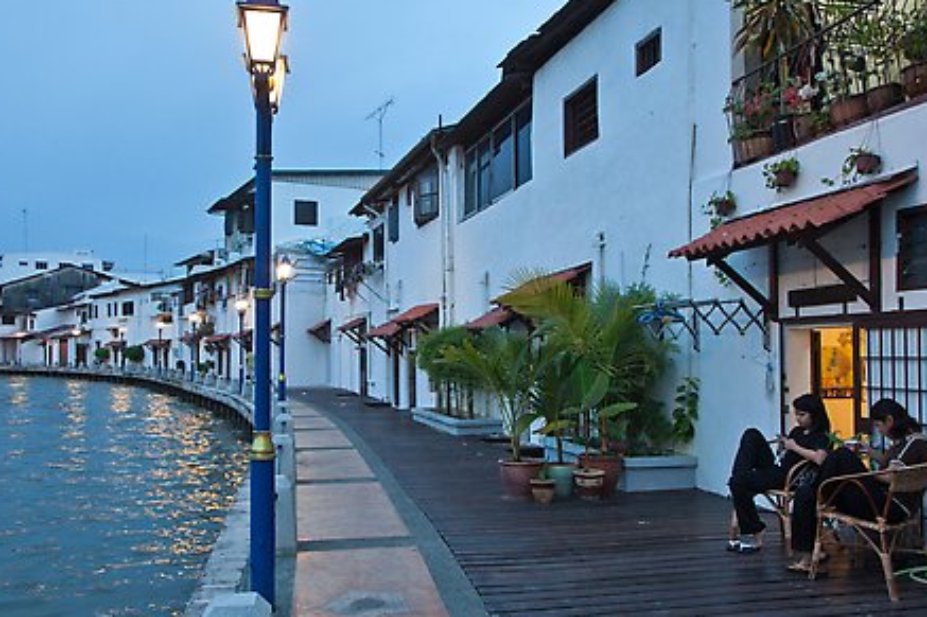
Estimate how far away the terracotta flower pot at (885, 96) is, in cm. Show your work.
Edges: (866, 103), (904, 91)
Real span ~ 33.5 cm
Apparent span = sqrt((904 - 866)**2 + (103 - 91)**2) = 40 px
Focal length ~ 760 px
Depth = focal length * real span / apparent span = 760 * 33.5 / 40 = 636.5 cm
